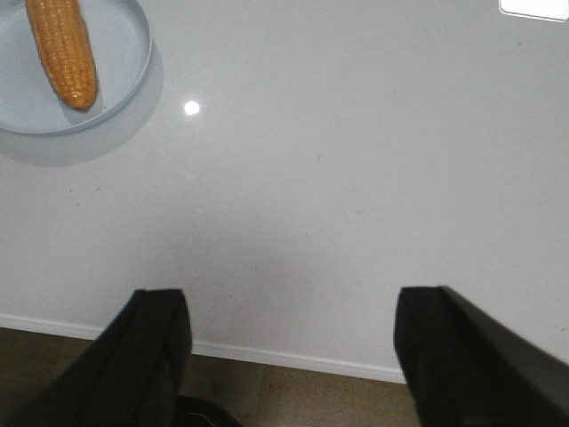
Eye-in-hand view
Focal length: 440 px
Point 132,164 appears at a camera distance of 40 cm.
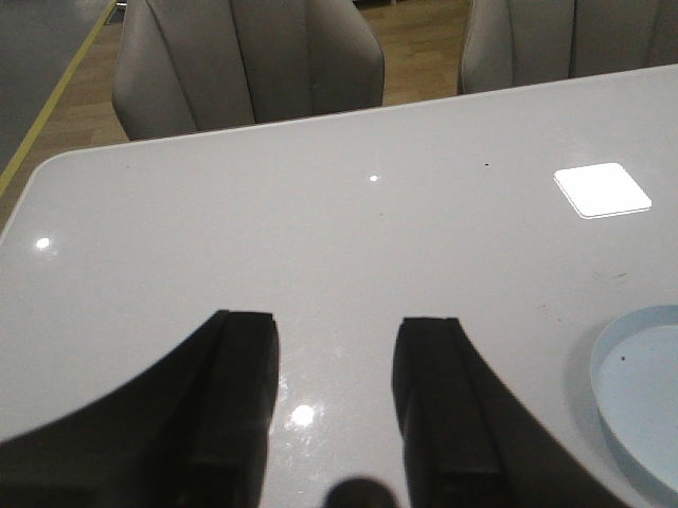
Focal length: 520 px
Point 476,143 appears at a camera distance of 72 cm.
